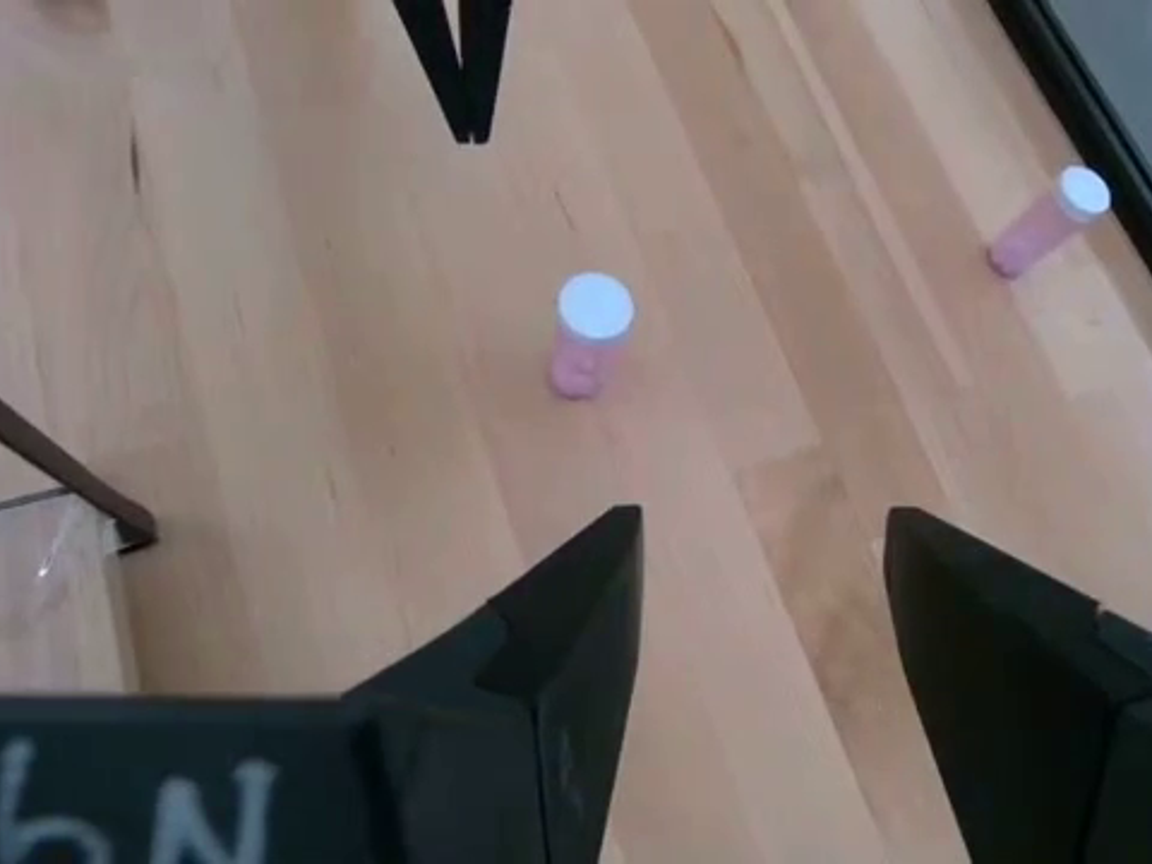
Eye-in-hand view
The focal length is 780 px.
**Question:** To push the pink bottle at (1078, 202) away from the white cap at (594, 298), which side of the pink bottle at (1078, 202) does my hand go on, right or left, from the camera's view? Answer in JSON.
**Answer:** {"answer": "left"}

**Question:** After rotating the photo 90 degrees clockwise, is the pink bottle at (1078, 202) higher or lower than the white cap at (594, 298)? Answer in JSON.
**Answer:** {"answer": "lower"}

